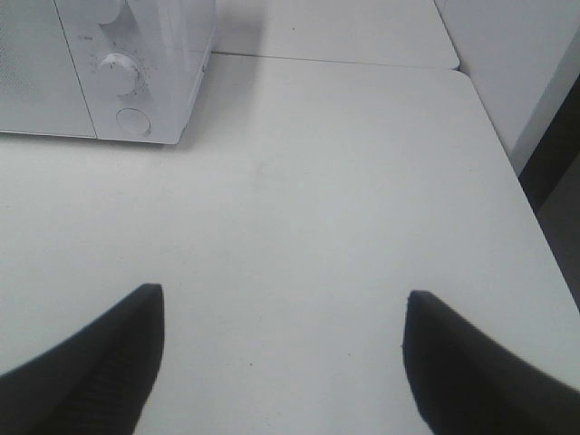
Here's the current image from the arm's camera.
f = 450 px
**Looking at this photo, what's the depth of point (519, 367)?**
3.3 inches, roughly.

**Looking at this photo, what's the depth of point (7, 295)?**
15.5 inches, roughly.

**Looking at this photo, what's the depth of point (226, 62)?**
26.5 inches, roughly.

**Looking at this photo, what's the depth of point (224, 305)?**
15.5 inches, roughly.

**Looking at this photo, what's the depth of point (292, 354)?**
14.4 inches, roughly.

